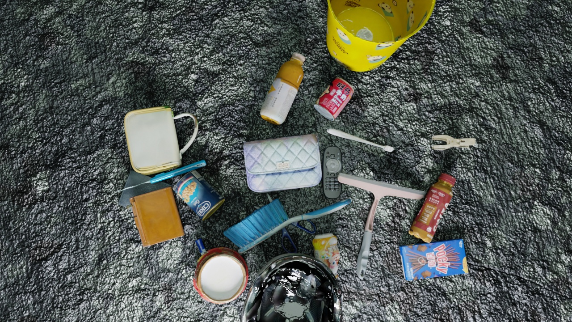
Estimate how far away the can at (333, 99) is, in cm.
105.5
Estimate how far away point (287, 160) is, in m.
0.997
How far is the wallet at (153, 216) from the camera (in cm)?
102.7
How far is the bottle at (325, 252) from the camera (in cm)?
101.6
